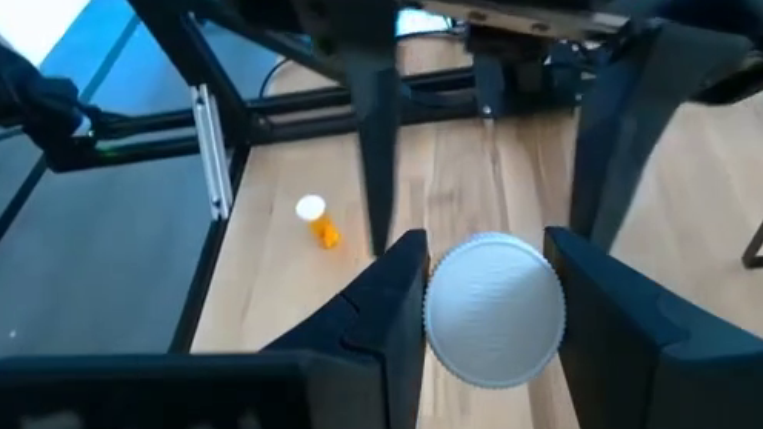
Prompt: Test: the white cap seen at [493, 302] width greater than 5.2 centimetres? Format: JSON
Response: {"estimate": false}

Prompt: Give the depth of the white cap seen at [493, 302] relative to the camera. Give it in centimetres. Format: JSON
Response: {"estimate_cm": 9.0}

